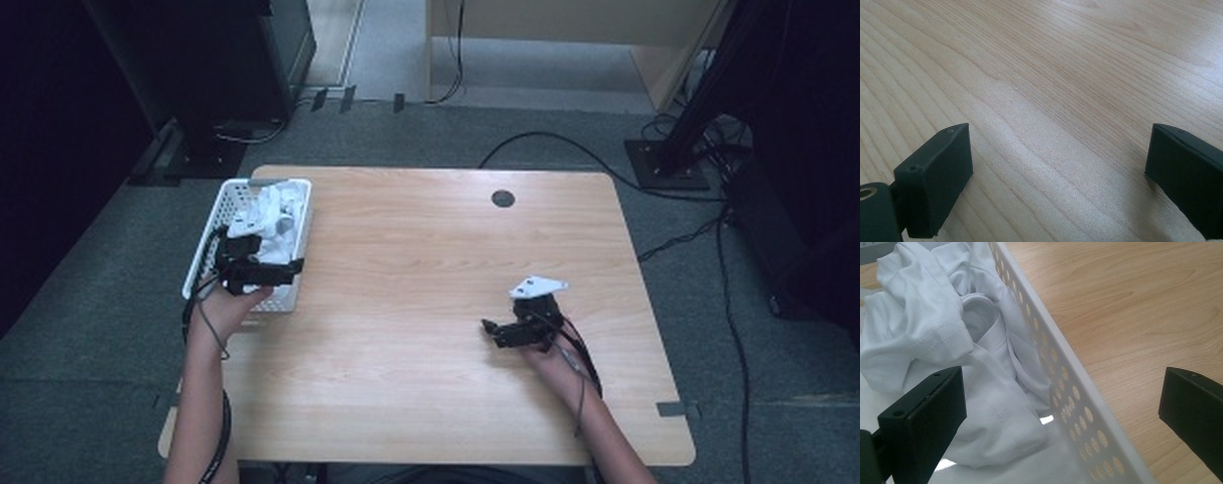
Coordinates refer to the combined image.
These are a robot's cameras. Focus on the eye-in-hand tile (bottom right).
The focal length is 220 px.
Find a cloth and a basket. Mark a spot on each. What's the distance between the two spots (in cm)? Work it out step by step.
Cloth: at (931, 324), depth ≈ 13.3 cm
Basket: at (1066, 393), depth ≈ 14.1 cm
Difference across the image ≈ 9.4 cm
Depth difference = 14.1 - 13.3 = 0.8 cm
Distance = √(difference across the image² + depth difference²) = √(9.4² + 0.8²) = 9.4 cm
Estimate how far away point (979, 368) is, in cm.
15.1
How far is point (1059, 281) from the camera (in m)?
0.265
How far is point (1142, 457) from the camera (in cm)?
16.6
